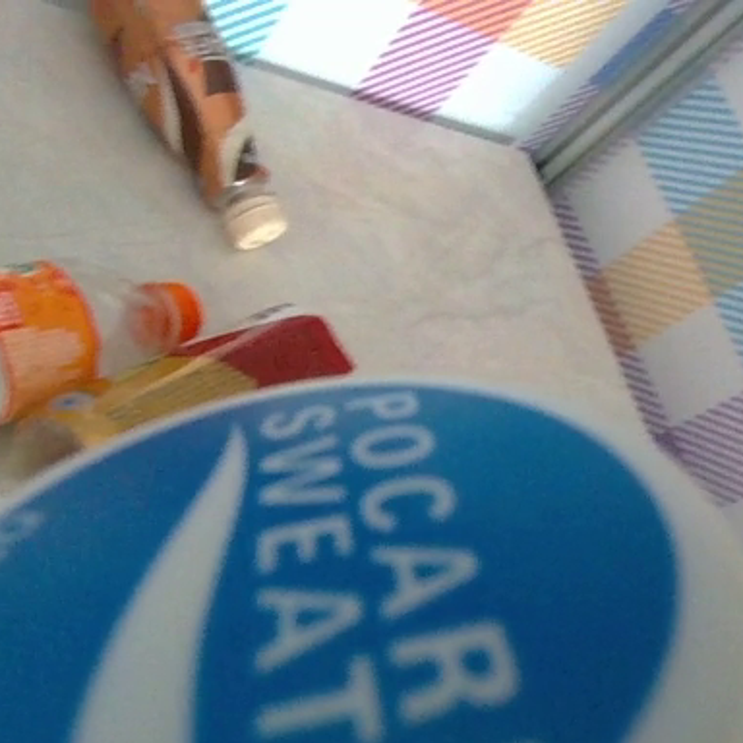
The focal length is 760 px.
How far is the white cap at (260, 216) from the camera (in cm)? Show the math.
Real span ≈ 3.3 cm
Opposite edges: (227, 233), (279, 207)
Span in pixels = √((279 − 227)² + (233 − 207)²) = 58 px
Distance from the camera = focal length × real span / span in pixels = 760 × 3.3 / 58 = 43.2 cm
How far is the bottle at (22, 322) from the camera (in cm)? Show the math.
Real span ≈ 5.3 cm
Opposite edges: (16, 265), (33, 406)
Span in pixels = √((33 − 16)² + (406 − 265)²) = 142 px
Distance from the camera = focal length × real span / span in pixels = 760 × 5.3 / 142 = 28.4 cm
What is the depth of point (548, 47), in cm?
62.4
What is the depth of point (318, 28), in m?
0.515
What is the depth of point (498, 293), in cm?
59.8
